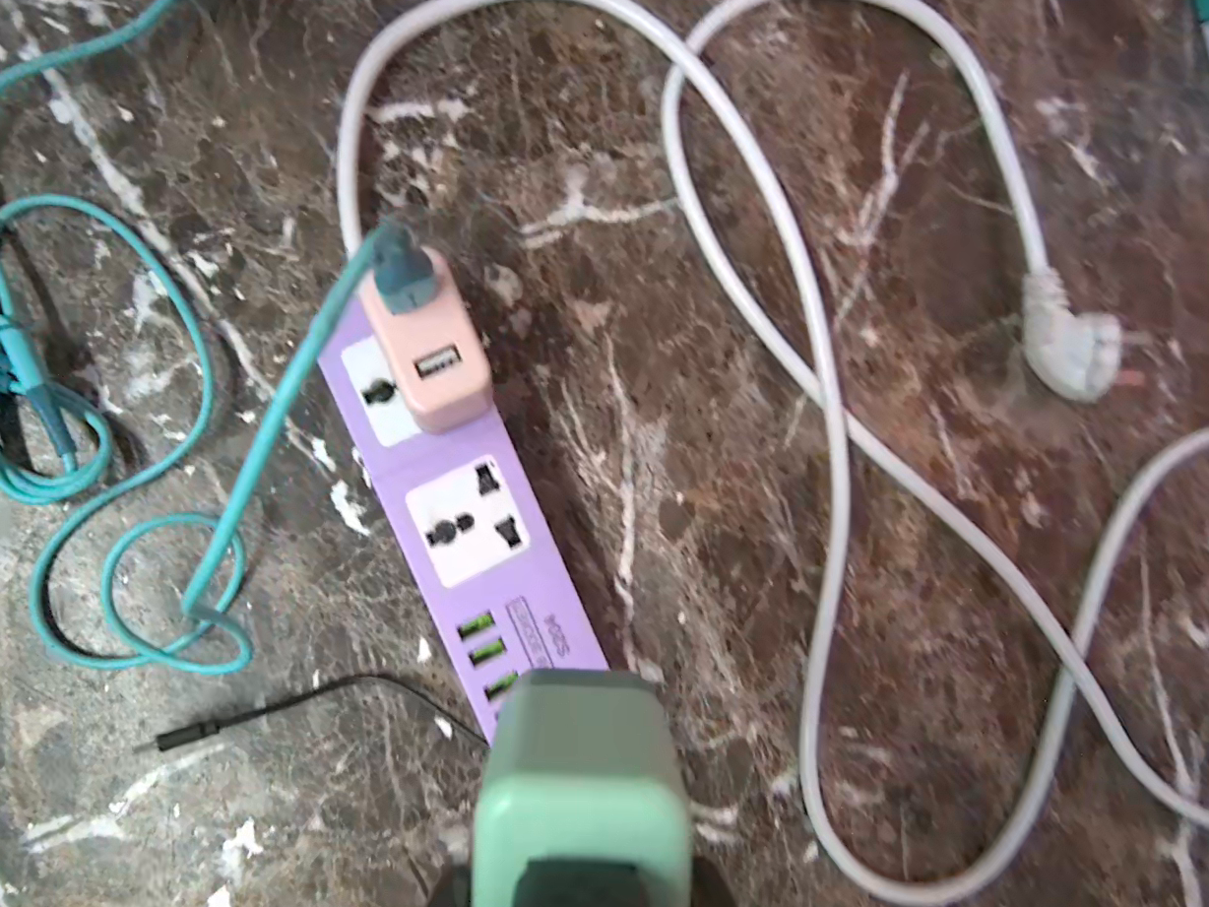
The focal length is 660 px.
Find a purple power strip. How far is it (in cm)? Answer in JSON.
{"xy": [521, 589], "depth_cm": 23.1}
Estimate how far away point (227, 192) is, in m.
0.245
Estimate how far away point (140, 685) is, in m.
0.236
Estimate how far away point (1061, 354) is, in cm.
28.8
